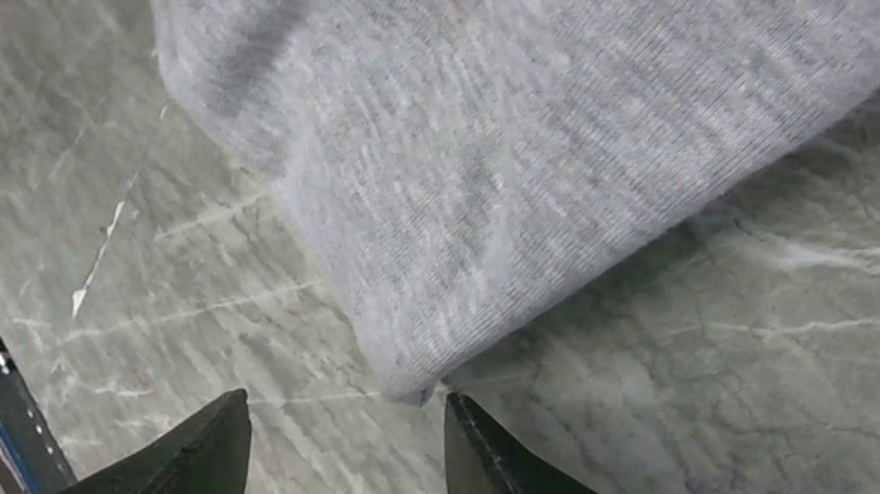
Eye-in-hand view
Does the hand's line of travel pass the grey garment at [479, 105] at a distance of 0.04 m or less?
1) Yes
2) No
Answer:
2
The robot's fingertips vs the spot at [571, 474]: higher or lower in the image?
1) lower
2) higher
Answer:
2
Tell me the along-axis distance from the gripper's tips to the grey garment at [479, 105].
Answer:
0.022 m
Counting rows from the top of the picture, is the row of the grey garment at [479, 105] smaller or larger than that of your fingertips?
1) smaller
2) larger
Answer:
1
